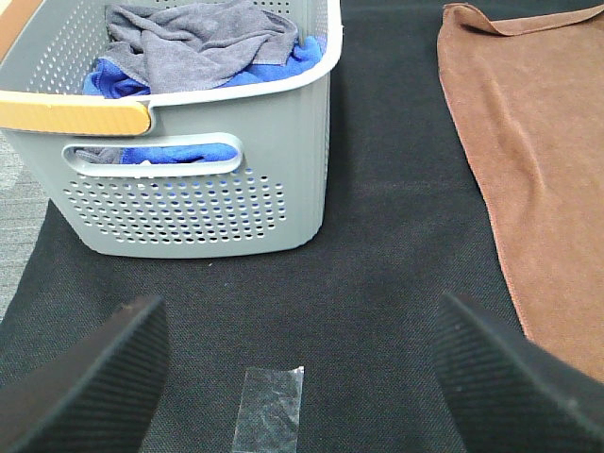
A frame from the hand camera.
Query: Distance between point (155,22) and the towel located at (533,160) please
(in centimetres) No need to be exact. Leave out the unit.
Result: 46
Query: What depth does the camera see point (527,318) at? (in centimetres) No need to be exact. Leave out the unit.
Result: 38
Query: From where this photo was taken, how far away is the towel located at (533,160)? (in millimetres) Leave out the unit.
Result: 483
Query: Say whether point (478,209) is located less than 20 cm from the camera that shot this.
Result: no
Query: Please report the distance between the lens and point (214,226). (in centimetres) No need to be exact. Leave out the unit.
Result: 38
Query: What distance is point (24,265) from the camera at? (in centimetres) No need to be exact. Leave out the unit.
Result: 44
